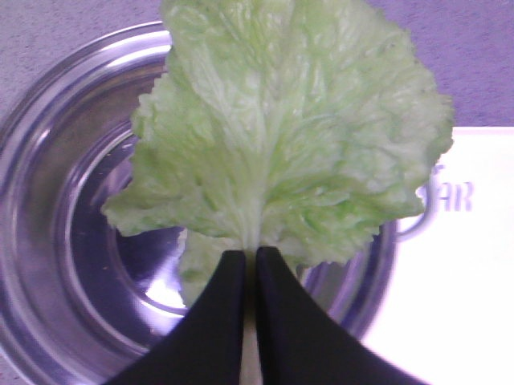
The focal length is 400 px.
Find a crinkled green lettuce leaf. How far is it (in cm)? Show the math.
Position in the image: (281, 129)
Opposite edges: (133, 152), (444, 152)
Size in the image = 444 - 133 = 311 px
Physical size ≈ 10.9 cm
Distance = focal length · physical size / size in the image = 400 · 10.9 / 311 = 14.0 cm
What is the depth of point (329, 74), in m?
0.13
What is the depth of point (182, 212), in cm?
12.7
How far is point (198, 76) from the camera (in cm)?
12.5
